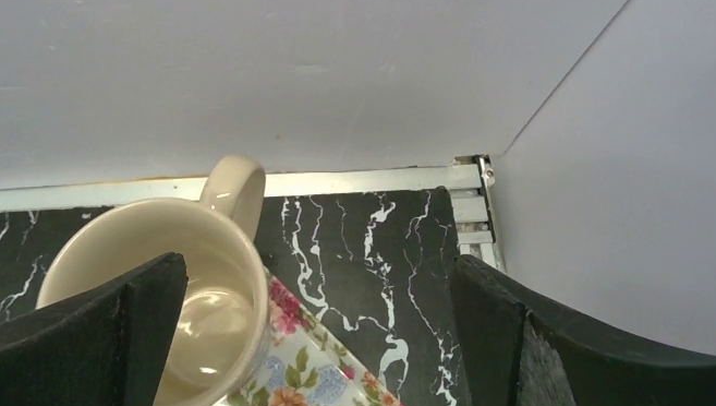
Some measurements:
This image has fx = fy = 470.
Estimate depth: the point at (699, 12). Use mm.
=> 210 mm
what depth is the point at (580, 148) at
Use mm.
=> 296 mm
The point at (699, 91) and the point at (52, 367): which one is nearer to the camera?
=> The point at (52, 367)
